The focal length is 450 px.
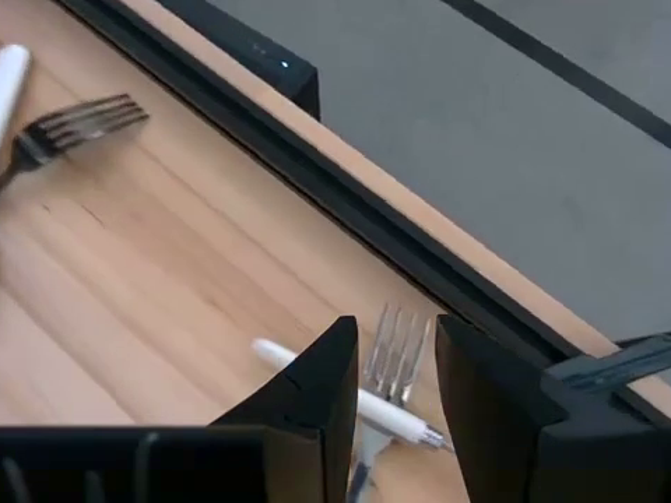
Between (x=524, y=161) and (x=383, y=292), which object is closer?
(x=383, y=292)

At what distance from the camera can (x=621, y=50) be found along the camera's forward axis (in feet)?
4.363

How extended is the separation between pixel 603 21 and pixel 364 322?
1.597 m

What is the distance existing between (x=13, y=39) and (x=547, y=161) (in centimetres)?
120.6

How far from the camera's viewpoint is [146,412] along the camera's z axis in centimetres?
21.1

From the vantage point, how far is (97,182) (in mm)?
249

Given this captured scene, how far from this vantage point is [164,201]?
0.805 ft

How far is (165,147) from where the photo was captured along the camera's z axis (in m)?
0.256

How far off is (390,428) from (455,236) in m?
0.099

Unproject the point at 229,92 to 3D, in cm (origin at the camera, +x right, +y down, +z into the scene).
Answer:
(-5.8, -8.7, 25.1)

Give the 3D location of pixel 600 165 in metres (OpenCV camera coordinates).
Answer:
(0.725, -0.235, 1.199)

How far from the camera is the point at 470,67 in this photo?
4.247 ft

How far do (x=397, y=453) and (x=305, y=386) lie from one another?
0.157m

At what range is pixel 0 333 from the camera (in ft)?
0.732

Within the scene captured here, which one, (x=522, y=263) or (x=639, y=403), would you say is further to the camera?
(x=522, y=263)

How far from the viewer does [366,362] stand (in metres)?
0.218

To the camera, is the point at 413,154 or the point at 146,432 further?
the point at 413,154

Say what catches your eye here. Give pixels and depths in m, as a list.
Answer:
- cream-handled utensil (397, 414): 0.205 m
- black frame rail (376, 210): 0.229 m
